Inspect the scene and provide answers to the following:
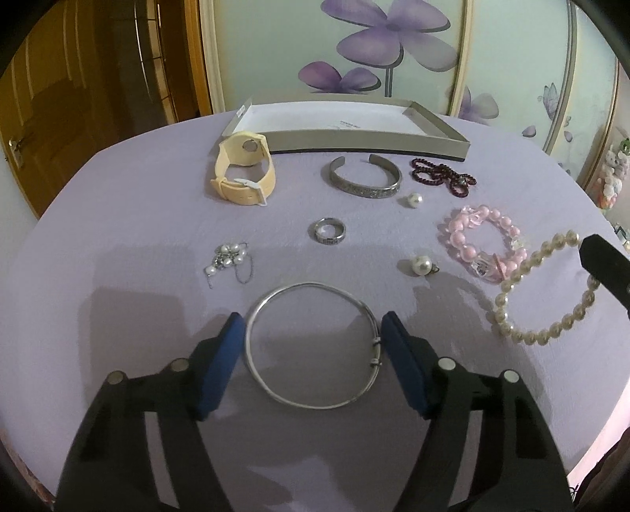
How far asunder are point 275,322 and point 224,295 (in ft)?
0.12

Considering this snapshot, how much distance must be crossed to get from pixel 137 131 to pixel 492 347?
2.24 metres

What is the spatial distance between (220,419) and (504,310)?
17.7 cm

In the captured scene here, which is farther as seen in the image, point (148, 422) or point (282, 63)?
point (282, 63)

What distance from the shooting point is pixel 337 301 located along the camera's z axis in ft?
0.43

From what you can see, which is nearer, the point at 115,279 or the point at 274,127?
the point at 115,279

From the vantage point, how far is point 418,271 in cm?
14.0

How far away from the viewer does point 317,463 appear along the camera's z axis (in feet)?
0.26

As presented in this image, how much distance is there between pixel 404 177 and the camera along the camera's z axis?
215 mm

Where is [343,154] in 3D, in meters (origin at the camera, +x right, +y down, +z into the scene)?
(0.031, -0.109, 0.241)

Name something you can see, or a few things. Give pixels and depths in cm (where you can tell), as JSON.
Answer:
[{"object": "cream leather-strap watch", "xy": [242, 173]}, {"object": "thin round silver bangle", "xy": [276, 390]}, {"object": "lilac tablecloth", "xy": [118, 236], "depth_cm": 16.7}, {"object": "open engraved silver cuff", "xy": [364, 187], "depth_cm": 18.7}, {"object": "dark red bead strand", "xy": [441, 175]}, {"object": "small silver band ring", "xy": [330, 232]}]

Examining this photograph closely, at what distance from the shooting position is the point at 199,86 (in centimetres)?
53.2

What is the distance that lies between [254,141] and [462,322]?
0.22m

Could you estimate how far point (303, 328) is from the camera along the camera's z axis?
12.2 centimetres

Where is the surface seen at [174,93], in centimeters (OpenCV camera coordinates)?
(-168.4, -197.9, 205.0)

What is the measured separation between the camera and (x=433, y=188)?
0.671 feet

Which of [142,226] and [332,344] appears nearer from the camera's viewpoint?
[332,344]

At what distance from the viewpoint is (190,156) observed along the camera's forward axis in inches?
10.09
